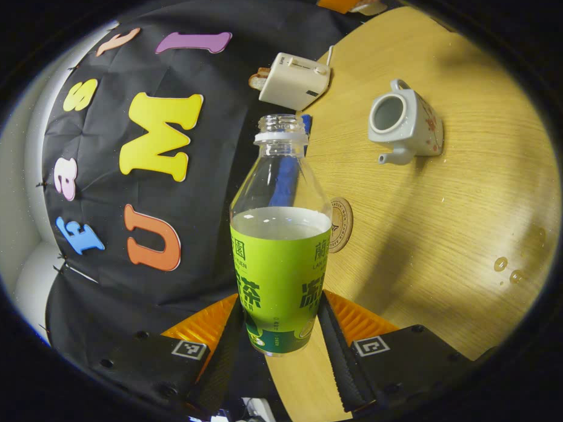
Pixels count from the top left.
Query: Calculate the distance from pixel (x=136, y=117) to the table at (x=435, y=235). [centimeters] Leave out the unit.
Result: 82.9
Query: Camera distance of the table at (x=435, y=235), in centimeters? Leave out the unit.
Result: 13.8
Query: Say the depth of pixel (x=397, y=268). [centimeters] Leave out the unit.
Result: 17.1
